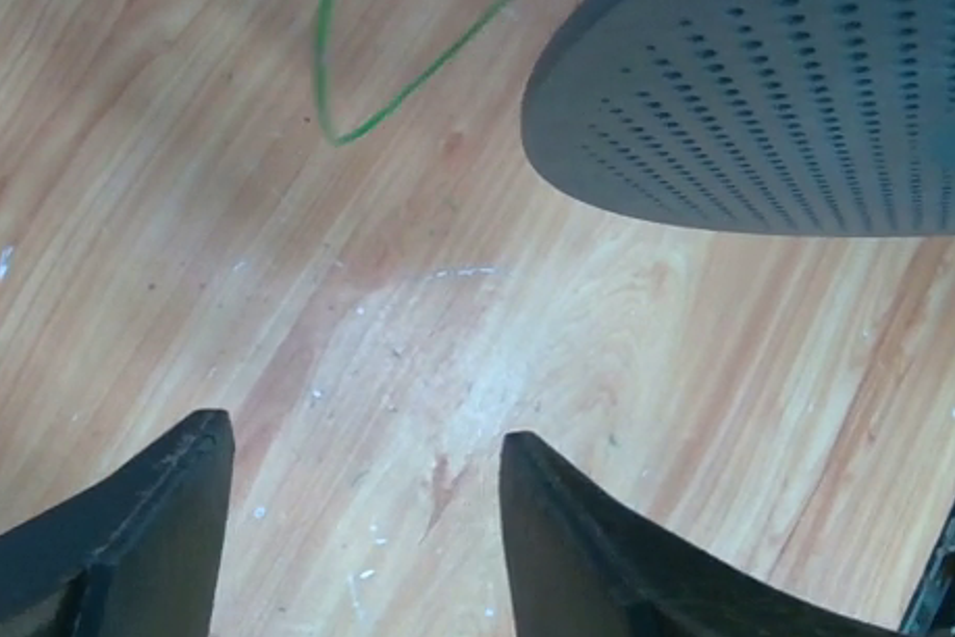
In this image, how far are the gripper's fingertips from the dark perforated spool at <906, 48>?
A. 5.0 centimeters
B. 9.4 centimeters
C. 2.6 centimeters
Answer: B
